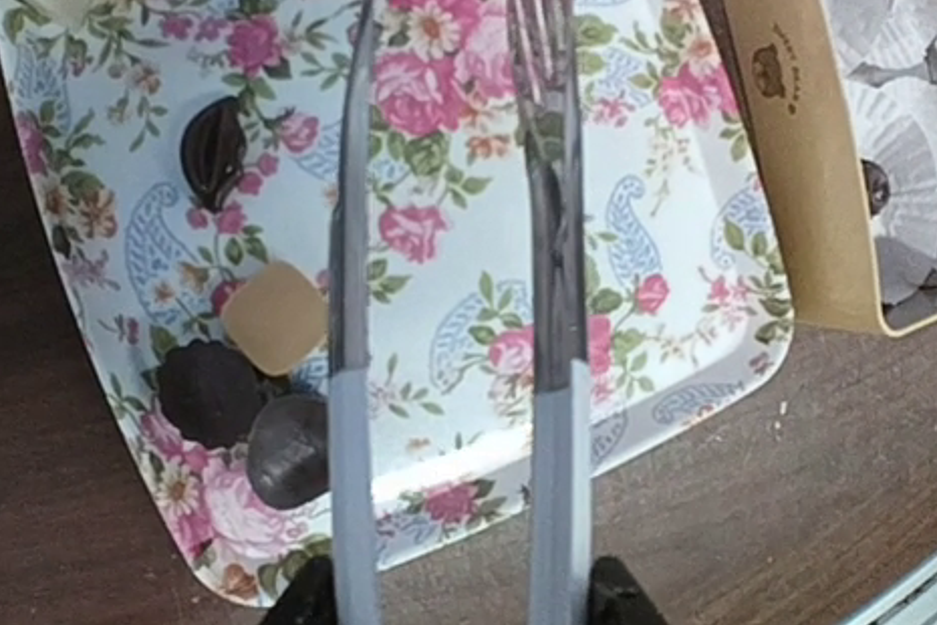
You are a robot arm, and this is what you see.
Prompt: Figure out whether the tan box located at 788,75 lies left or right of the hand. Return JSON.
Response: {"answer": "right"}

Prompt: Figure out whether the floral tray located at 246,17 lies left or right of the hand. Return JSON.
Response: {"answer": "left"}

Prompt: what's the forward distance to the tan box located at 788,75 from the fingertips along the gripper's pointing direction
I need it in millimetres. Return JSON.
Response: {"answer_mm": 148}

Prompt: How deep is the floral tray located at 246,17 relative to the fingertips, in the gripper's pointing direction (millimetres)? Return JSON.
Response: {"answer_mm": 135}

